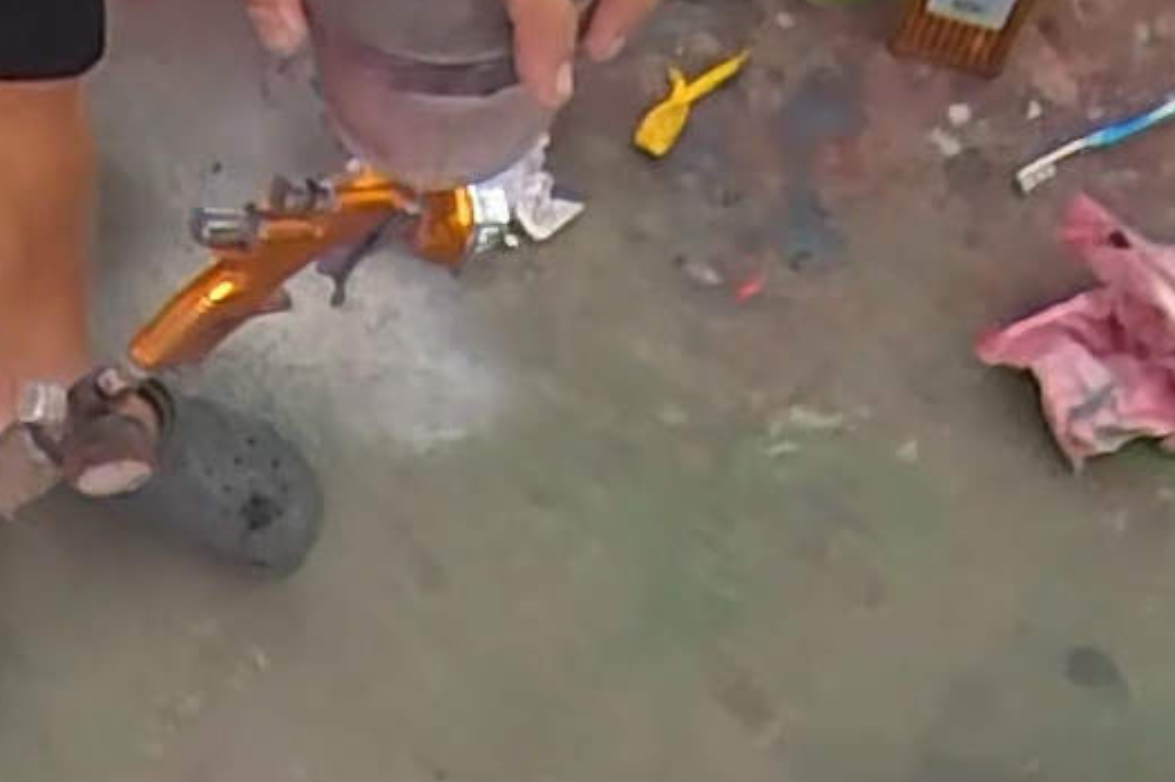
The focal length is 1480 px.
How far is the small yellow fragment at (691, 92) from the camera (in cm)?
131.8
